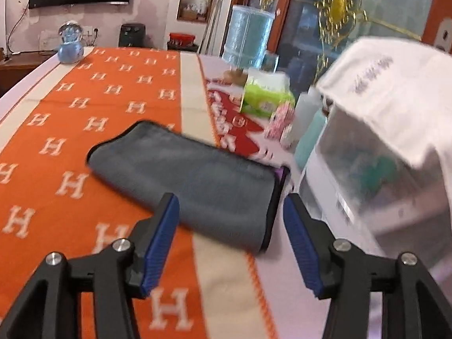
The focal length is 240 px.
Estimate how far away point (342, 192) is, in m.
0.25
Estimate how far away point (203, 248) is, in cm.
28.4
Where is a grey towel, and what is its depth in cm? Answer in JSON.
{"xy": [228, 195], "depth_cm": 35.7}
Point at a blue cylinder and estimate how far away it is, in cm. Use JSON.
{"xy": [250, 24], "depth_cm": 66.1}
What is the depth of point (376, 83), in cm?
21.6
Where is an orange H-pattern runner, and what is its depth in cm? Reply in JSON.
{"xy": [37, 202], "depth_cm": 26.0}
